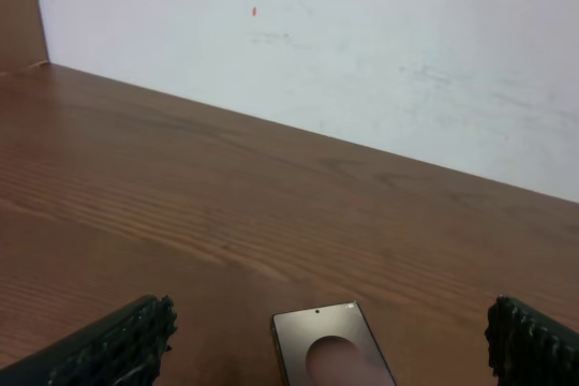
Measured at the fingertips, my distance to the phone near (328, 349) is 18.6 cm.
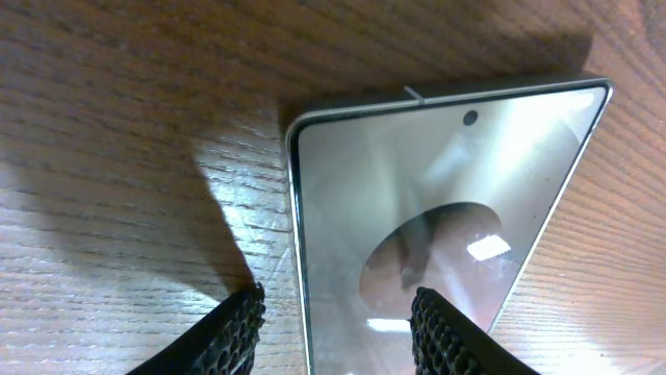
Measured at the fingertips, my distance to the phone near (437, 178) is 4.6 cm.
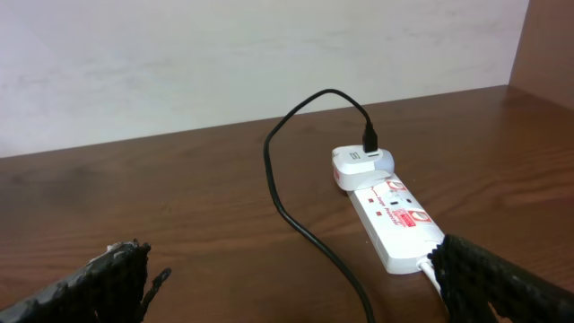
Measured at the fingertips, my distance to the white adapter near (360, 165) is 26.0 cm.
